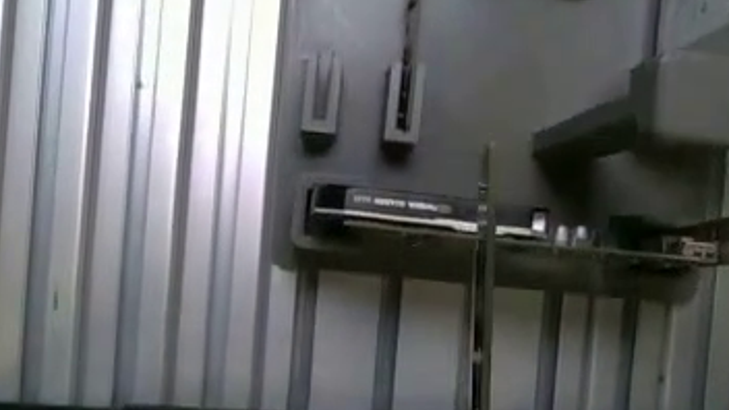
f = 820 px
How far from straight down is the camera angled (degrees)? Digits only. 6
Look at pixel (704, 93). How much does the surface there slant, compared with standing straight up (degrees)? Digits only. 86
